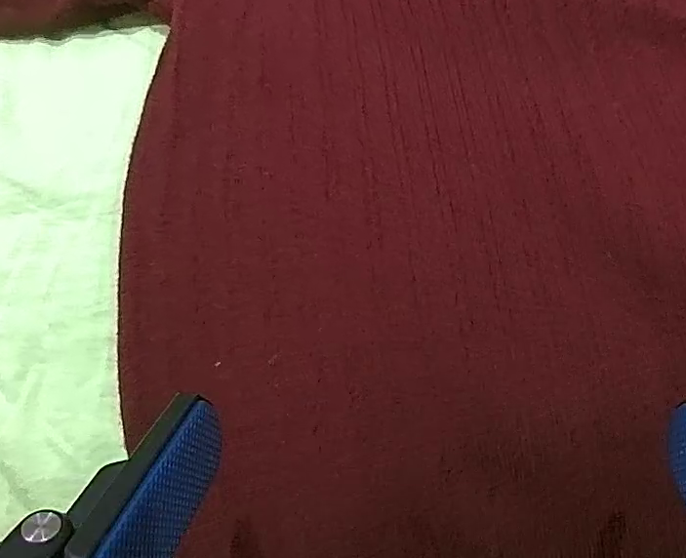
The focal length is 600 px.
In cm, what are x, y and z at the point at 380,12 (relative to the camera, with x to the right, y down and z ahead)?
(1.2, -10.0, 21.0)

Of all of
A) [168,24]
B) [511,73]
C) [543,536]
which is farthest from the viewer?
[168,24]

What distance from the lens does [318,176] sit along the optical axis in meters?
0.187

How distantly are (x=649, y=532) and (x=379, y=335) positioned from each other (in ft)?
0.297

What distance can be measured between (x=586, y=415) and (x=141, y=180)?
16.1cm

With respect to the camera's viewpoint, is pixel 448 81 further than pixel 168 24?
No

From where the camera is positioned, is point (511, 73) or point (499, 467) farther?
point (511, 73)

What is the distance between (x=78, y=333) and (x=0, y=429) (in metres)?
0.046

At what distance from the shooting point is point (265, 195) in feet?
0.623

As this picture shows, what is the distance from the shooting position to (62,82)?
9.26 inches

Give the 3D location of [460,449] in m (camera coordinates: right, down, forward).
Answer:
(0.029, 0.044, 0.146)

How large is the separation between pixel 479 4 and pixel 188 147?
11.8cm

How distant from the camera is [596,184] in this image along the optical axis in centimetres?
16.2

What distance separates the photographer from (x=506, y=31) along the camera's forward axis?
193mm

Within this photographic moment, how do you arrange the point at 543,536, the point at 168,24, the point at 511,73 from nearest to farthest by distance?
1. the point at 543,536
2. the point at 511,73
3. the point at 168,24

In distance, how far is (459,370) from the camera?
15.3 cm

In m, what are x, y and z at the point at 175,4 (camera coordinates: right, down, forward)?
(-0.079, -0.118, 0.240)

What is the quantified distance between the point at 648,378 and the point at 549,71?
105mm

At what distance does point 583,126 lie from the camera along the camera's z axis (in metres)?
0.170

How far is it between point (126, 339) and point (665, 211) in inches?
6.62

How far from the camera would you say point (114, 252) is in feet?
0.623

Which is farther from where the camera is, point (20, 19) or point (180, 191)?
point (20, 19)

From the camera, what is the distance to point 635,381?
14.1cm
